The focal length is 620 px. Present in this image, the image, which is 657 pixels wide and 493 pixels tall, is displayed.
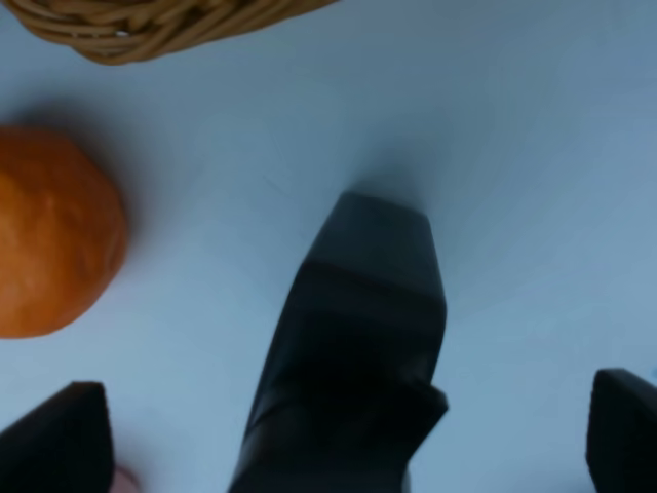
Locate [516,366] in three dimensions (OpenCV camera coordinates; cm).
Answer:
(7.4, 4.5, 24.3)

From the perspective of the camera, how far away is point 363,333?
0.135m

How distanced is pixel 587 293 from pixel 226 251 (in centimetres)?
13.9

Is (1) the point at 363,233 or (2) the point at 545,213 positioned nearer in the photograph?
(1) the point at 363,233

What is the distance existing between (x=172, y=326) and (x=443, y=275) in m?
0.111

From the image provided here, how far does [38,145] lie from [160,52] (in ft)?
0.175

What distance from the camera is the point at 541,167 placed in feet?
0.743

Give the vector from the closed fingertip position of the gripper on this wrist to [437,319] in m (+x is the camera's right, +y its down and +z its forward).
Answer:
(0.020, -0.015, 0.019)

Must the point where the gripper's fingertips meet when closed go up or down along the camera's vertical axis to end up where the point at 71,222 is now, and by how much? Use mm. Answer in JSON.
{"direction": "up", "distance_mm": 39}

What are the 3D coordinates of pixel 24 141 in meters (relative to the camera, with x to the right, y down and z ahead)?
(-0.094, -0.034, 0.195)

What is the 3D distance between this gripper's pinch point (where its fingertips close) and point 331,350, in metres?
0.018

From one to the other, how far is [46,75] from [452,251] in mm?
168

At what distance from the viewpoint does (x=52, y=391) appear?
0.267 m

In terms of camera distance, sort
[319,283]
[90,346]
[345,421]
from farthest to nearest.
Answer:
[90,346] → [319,283] → [345,421]

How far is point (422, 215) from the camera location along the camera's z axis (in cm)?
23.3

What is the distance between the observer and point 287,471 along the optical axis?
4.49 inches

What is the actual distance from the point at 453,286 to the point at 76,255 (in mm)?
135

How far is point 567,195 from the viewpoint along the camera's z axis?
0.747 ft

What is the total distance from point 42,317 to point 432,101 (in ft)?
0.492

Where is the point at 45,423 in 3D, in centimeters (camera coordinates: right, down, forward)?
(-4.4, 2.7, 9.9)

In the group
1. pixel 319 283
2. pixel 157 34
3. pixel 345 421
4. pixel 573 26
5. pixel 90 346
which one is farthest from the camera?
pixel 90 346

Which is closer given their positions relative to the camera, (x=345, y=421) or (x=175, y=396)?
(x=345, y=421)

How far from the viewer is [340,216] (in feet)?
0.641

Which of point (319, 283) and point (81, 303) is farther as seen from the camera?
point (81, 303)

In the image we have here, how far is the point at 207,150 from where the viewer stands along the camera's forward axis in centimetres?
23.7

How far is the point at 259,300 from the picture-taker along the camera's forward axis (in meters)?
0.248

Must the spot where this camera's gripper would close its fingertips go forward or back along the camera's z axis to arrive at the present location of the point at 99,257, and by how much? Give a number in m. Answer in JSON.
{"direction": "forward", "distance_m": 0.081}
